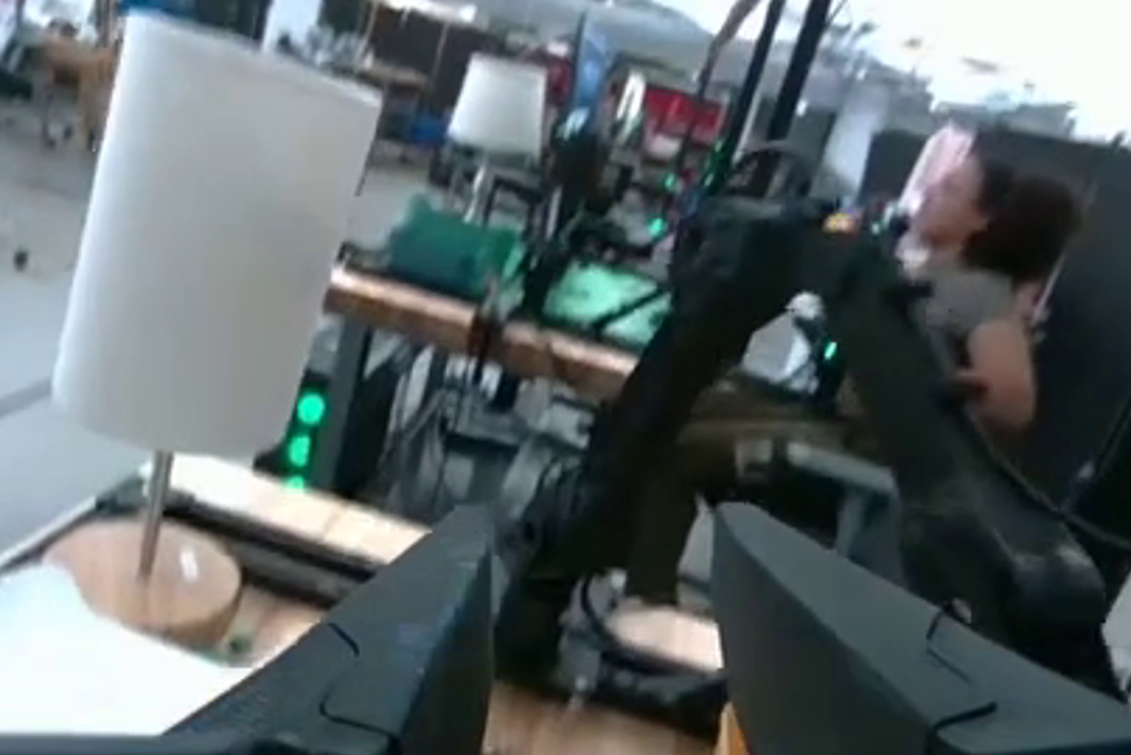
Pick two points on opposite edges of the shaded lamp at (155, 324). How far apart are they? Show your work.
Real span ≈ 14.8 cm
Opposite edges: (72, 301), (305, 367)
Span in the image = √((305 − 72)² + (367 − 301)²) = 242 px
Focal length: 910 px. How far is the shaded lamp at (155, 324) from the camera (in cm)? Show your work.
Depth = focal length × real span / span in the image = 910 × 14.8 / 242 = 55.7 cm
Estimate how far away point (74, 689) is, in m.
0.566
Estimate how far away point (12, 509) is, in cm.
230.6
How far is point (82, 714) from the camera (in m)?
0.565
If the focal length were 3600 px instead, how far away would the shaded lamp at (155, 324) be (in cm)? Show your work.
Depth = focal length × real span / span in the image = 3600 × 14.8 / 242 = 220.2 cm
